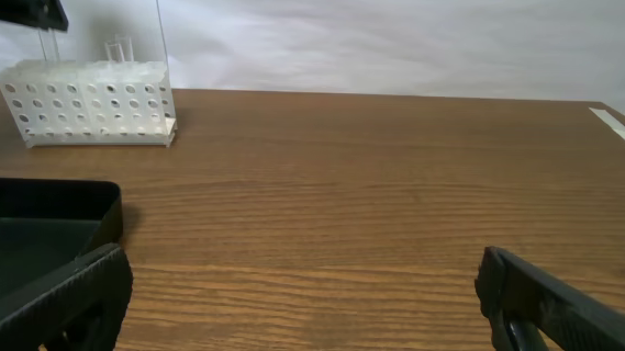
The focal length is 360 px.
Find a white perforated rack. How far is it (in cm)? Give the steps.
Pixel: (100, 102)
Opposite edges: (87, 64), (87, 144)
Apparent size = 144 − 64 = 80 px
Actual size ≈ 10.0 cm
Distance = focal length × actual size ÷ apparent size = 360 × 10.0 ÷ 80 = 45.0 cm
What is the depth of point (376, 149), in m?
0.472
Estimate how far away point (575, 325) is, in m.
0.066
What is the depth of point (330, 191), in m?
0.394
